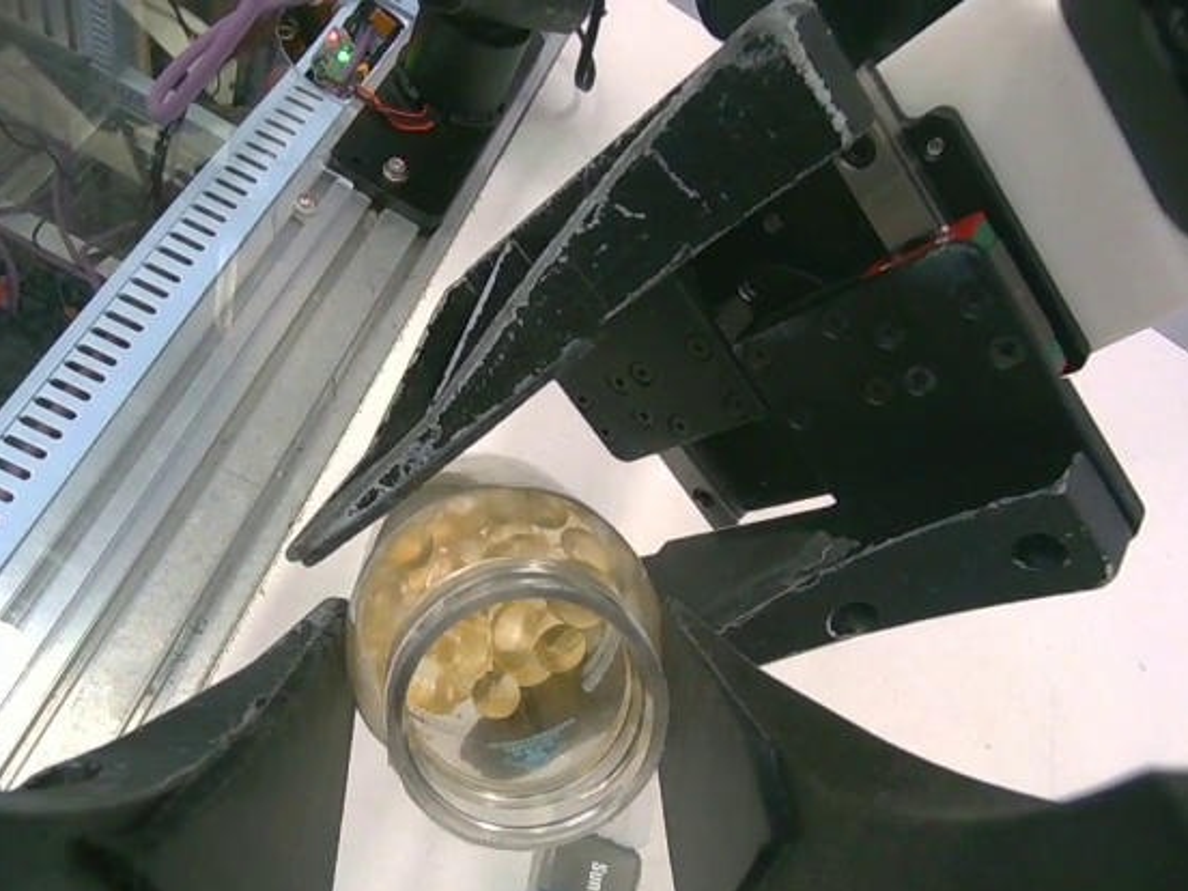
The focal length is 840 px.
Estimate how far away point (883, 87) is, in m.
0.129
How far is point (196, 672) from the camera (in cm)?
33.3
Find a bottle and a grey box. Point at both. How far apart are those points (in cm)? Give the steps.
Bottle: at (504, 614), depth ≈ 10.9 cm
Grey box: at (590, 872), depth ≈ 33.7 cm
Gap in the image plane ≈ 13.3 cm
Depth gap = 33.7 - 10.9 = 22.8 cm
Distance = √(gap in the image plane² + depth gap²) = √(13.3² + 22.8²) = 26.4 cm
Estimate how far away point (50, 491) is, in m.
0.340
